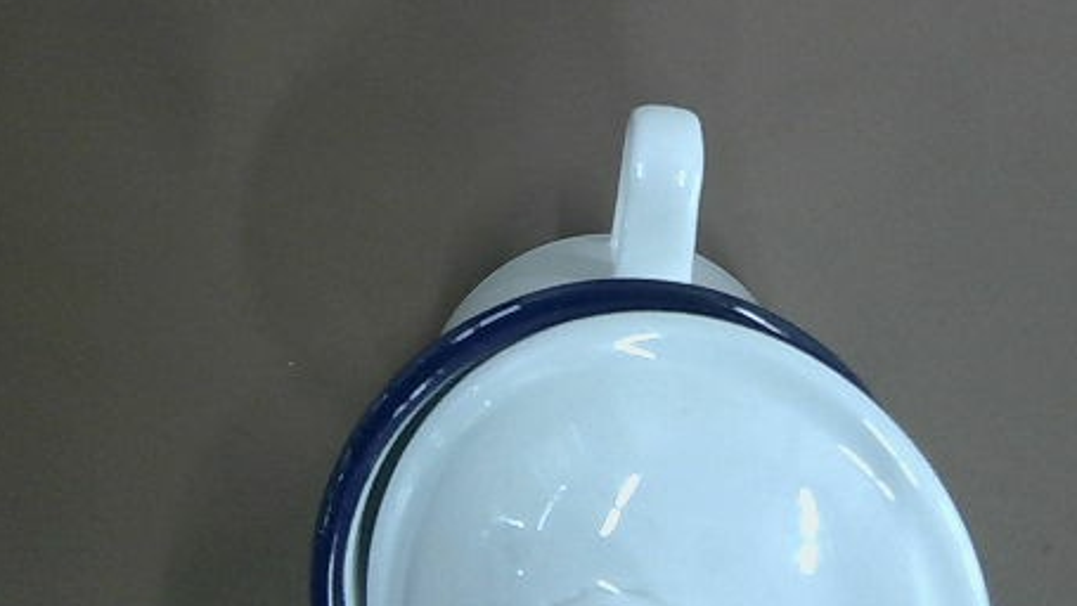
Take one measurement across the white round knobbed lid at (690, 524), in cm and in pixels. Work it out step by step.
Physical size ≈ 9.8 cm
Edges: (372, 524), (962, 524)
Size in the image = 962 - 372 = 590 px
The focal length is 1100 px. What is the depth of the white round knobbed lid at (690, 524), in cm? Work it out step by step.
Distance from the camera = focal length * physical size / size in the image = 1100 * 9.8 / 590 = 18.3 cm
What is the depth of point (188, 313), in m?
0.288
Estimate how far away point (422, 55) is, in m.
0.282
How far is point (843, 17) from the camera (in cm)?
28.2
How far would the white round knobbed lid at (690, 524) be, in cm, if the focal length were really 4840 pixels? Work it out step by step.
Distance from the camera = focal length * physical size / size in the image = 4840 * 9.8 / 590 = 80.4 cm
